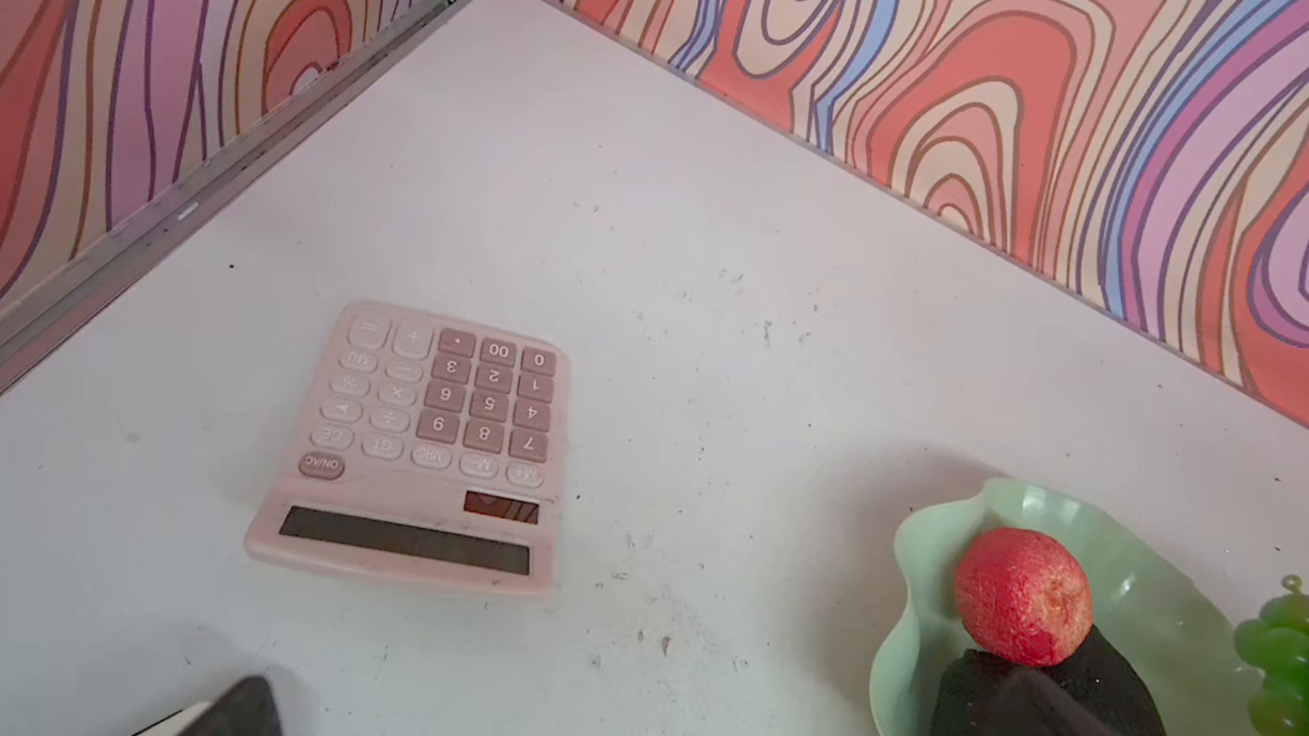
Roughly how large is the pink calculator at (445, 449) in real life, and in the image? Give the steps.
Real size ~ 12.0 cm
Edge pixels: (295, 429), (561, 466)
Size in the image = sqrt((561 - 295)**2 + (466 - 429)**2) = 269 px
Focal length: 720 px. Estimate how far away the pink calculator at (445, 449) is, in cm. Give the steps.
Depth = focal length * real size / size in the image = 720 * 12.0 / 269 = 32.1 cm
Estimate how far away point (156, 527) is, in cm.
29.6
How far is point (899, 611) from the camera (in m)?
0.383
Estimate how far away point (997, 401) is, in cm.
50.7
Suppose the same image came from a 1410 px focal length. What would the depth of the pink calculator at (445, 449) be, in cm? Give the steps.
Depth = focal length * real size / size in the image = 1410 * 12.0 / 269 = 62.9 cm
